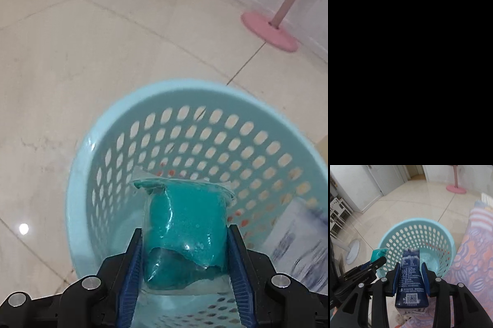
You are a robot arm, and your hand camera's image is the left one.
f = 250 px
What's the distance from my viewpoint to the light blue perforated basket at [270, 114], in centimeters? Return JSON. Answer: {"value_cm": 27}
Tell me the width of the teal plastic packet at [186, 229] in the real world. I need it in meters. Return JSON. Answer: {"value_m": 0.04}
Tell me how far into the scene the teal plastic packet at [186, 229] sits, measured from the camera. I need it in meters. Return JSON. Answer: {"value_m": 0.10}
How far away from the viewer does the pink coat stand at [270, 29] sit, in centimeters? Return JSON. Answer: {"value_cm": 121}
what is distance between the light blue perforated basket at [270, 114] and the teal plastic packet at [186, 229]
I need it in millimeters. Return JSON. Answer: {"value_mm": 214}
